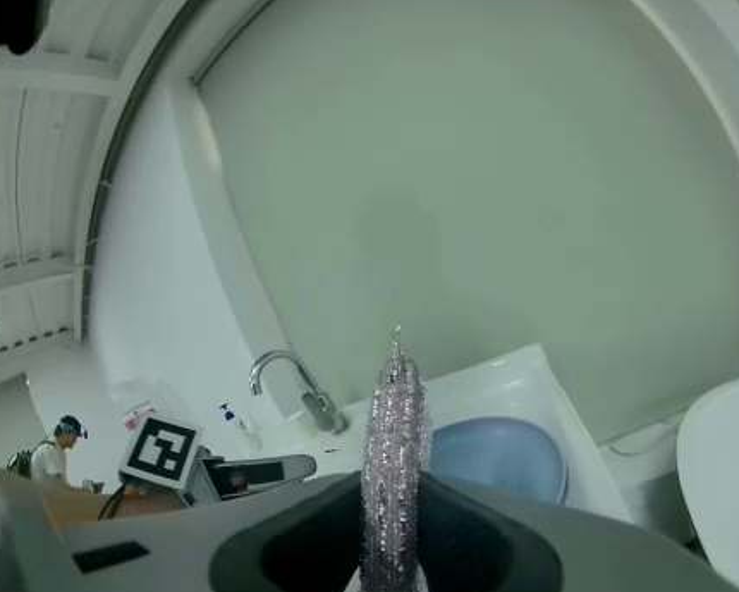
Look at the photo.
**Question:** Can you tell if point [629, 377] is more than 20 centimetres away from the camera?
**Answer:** Yes

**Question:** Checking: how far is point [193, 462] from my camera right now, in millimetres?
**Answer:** Its depth is about 176 millimetres.

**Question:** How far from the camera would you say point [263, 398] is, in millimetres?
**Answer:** 796 millimetres.

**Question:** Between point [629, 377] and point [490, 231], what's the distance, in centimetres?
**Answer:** They're about 52.1 centimetres apart.

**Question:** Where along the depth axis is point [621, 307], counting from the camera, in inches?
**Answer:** 18.1 inches, roughly.

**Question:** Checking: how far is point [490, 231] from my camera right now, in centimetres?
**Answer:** Around 59.2 centimetres.

